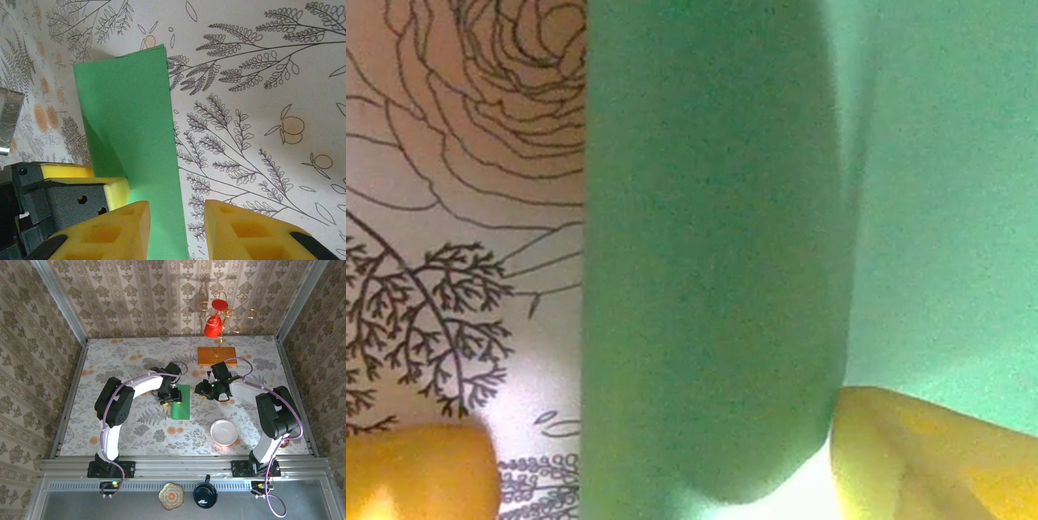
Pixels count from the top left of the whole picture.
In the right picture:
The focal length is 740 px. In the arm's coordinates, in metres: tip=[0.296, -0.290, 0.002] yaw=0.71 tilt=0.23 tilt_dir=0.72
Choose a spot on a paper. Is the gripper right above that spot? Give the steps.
Paper: at (869, 46)
Where the gripper would land: (645, 428)
Error right in the image: about 0.024 m
Error up in the image: about 0.049 m
Image right, in the arm's axes = (cos(yaw), sin(yaw)) = (cos(0.71), sin(0.71)) = (0.758, 0.652)
Image up, in the arm's axes = (-sin(yaw), cos(yaw)) = (-0.652, 0.758)
Move = error right * image right + error up * image up = 0.024 * (0.758, 0.652) + 0.049 * (-0.652, 0.758) = (-0.014, 0.053) m
New position = tip + move = (0.296, -0.290) + (-0.014, 0.053) = (0.282, -0.237) m
Distance to move = sqrt((-0.014)^2 + 0.053^2) = 0.055 m
Lined up (within 0.02 m)? 0.055 >= 0.02, so no
